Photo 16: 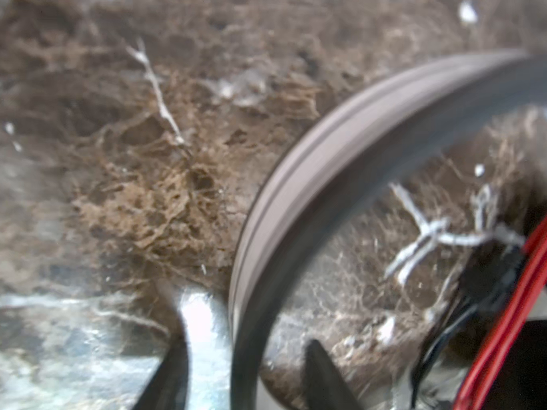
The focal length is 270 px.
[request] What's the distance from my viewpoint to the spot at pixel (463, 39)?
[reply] Roughly 10.0 centimetres.
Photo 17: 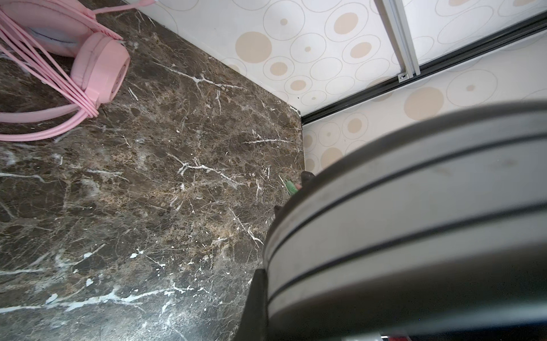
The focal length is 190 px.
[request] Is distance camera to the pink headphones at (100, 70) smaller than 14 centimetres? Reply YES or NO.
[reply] NO.
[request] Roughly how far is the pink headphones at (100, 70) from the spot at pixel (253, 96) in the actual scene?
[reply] Roughly 43.5 centimetres.
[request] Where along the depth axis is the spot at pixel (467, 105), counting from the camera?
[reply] Roughly 56.7 centimetres.
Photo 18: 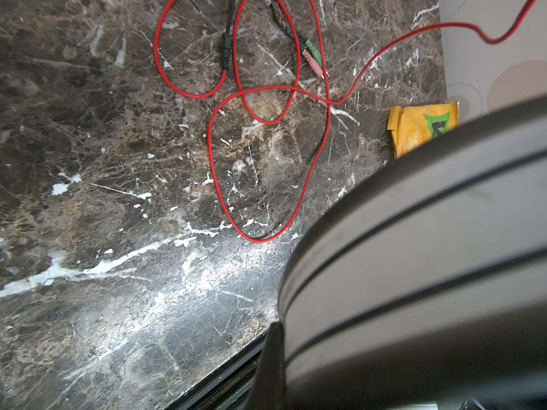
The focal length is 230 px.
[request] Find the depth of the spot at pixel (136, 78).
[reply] Roughly 20.7 centimetres.
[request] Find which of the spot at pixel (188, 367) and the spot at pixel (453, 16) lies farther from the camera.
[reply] The spot at pixel (453, 16).
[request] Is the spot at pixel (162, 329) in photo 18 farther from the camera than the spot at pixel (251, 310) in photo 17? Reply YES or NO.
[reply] YES.
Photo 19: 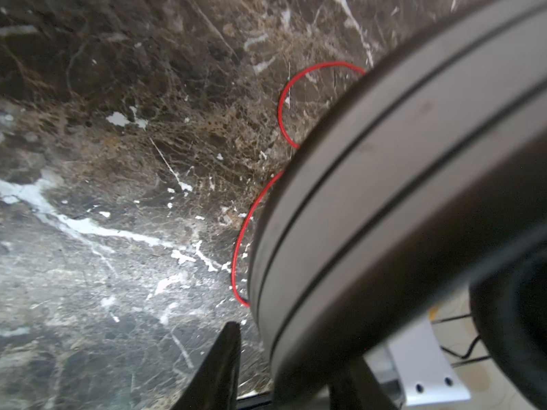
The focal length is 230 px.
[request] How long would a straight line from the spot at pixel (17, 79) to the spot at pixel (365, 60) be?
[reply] Roughly 27.4 centimetres.
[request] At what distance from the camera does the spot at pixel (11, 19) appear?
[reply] Roughly 11.8 centimetres.
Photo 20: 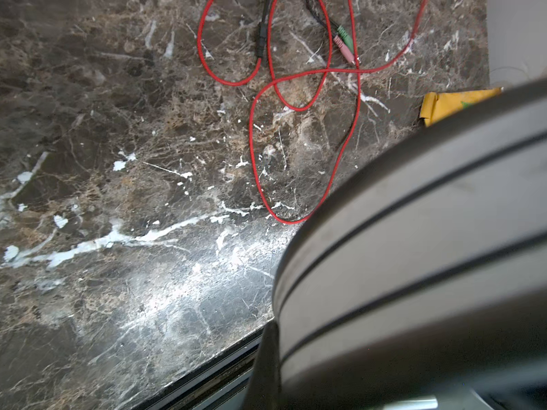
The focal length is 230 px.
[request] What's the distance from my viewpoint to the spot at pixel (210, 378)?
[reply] Roughly 27.5 centimetres.
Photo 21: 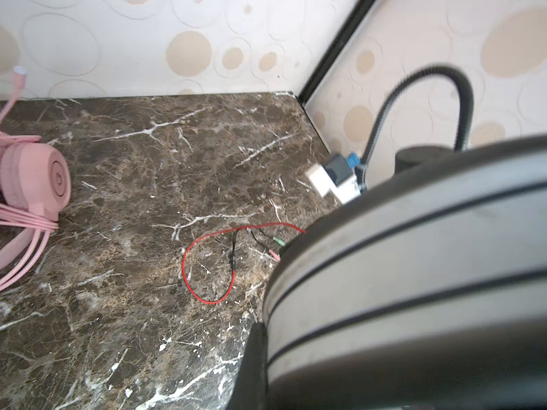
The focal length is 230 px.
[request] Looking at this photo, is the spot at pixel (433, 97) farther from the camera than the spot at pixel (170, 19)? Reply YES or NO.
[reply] YES.
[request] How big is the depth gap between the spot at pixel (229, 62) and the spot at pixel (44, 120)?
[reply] Roughly 16.3 centimetres.
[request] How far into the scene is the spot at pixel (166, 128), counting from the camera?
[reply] Roughly 52.9 centimetres.
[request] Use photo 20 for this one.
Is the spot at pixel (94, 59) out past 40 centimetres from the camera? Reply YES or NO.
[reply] NO.
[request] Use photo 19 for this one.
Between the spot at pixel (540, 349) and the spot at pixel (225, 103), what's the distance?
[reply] Roughly 23.0 centimetres.
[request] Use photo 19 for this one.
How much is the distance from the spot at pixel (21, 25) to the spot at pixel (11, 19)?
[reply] Roughly 0.4 centimetres.
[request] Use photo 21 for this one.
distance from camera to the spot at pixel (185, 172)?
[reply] Roughly 50.7 centimetres.
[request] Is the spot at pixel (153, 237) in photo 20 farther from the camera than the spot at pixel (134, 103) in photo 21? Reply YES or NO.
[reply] NO.
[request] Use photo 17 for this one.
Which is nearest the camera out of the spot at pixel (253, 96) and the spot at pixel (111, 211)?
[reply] The spot at pixel (111, 211).
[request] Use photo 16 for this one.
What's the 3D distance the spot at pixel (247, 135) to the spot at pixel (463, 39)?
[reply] Roughly 8.2 centimetres.
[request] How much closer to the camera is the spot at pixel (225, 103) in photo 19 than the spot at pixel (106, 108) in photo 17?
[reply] 17.6 centimetres.
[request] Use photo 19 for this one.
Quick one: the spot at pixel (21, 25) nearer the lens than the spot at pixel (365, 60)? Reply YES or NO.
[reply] YES.
